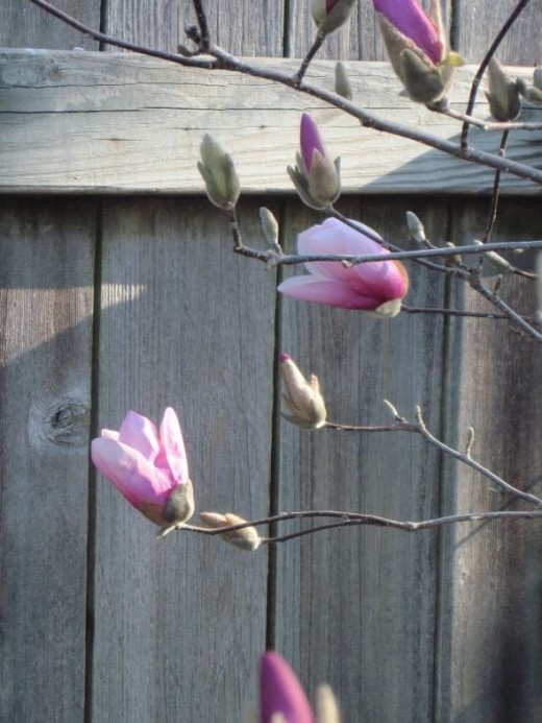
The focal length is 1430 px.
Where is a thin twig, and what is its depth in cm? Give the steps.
Position in the image: (495, 191)
Edges: (487, 242), (506, 130)
Span in the image = √((506 − 487)² + (242 − 130)²) = 114 px
Actual span ≈ 6.7 cm
Depth = focal length × actual span ÷ span in the image = 1430 × 6.7 ÷ 114 = 84.0 cm
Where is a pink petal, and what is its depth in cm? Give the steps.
Position in the image: (327, 293)
Edges: (280, 284), (379, 304)
Span in the image = √((379 − 280)² + (304 − 284)²) = 101 px
Actual span ≈ 6.1 cm
Depth = focal length × actual span ÷ span in the image = 1430 × 6.1 ÷ 101 = 86.4 cm
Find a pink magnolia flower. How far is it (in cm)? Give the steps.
Position in the image: (351, 280)
Edges: (297, 250), (403, 294)
Span in the image = √((403 − 297)² + (294 − 250)²) = 115 px
Actual span ≈ 7.0 cm
Depth = focal length × actual span ÷ span in the image = 1430 × 7.0 ÷ 115 = 87.0 cm
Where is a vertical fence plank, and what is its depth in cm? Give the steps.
Position in the image: (226, 429)
Edges: (176, 717), (189, 203)
Span in the image = √((189 − 176)² + (717 − 203)²) = 514 px
Actual span ≈ 42.9 cm
Depth = focal length × actual span ÷ span in the image = 1430 × 42.9 ÷ 514 = 119.4 cm
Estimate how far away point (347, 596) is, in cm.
124.2
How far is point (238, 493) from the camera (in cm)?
120.6
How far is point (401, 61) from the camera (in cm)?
71.3
